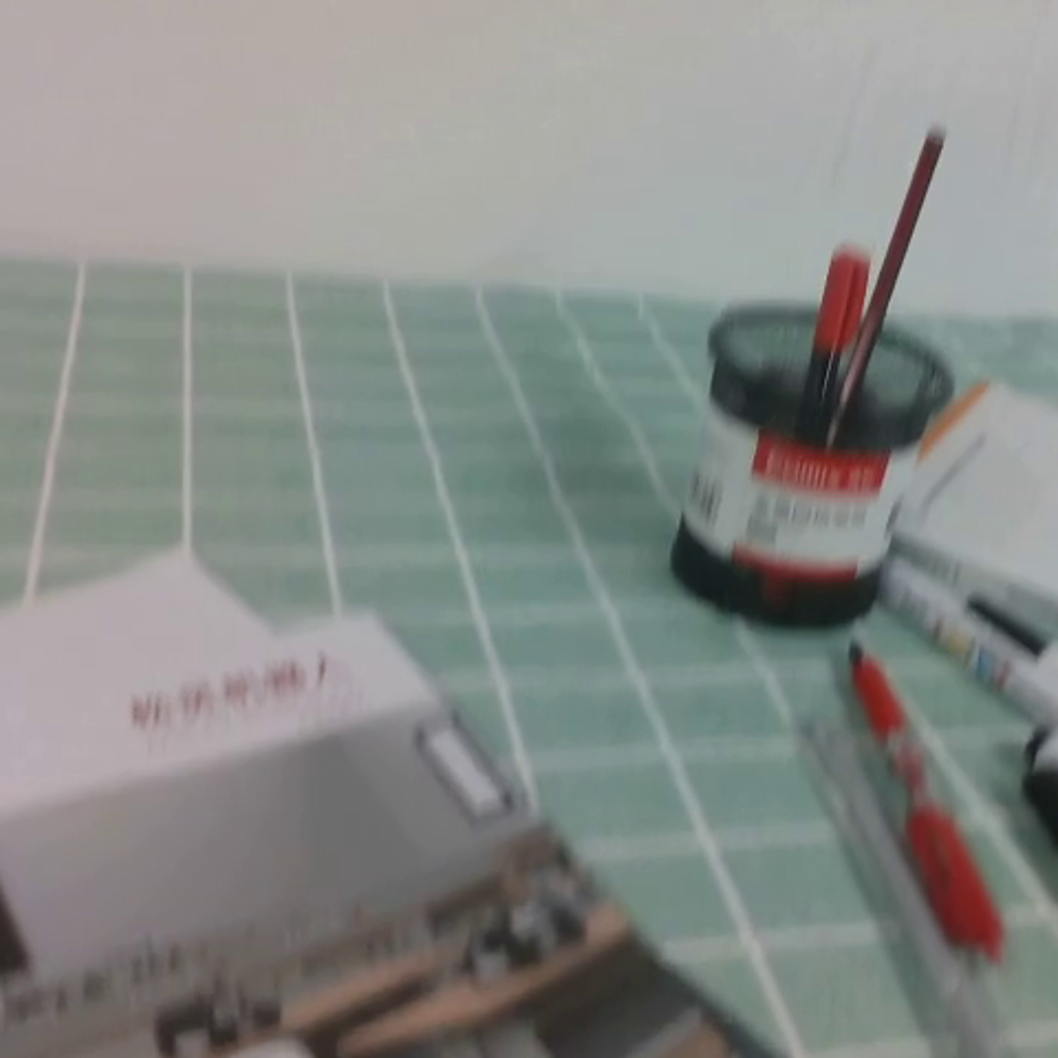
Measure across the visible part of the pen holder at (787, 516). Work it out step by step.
Real size ~ 8.1 cm
Edges: (705, 444), (902, 492)
Apparent size = sqrt((902 - 705)**2 + (492 - 444)**2) = 203 px
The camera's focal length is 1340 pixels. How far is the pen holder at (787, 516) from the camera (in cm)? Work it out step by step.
Distance = focal length * real size / apparent size = 1340 * 8.1 / 203 = 53.5 cm
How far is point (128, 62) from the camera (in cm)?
71.3
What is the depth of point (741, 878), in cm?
42.6
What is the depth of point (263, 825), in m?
0.410
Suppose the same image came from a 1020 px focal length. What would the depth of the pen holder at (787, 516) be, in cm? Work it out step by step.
Distance = focal length * real size / apparent size = 1020 * 8.1 / 203 = 40.7 cm
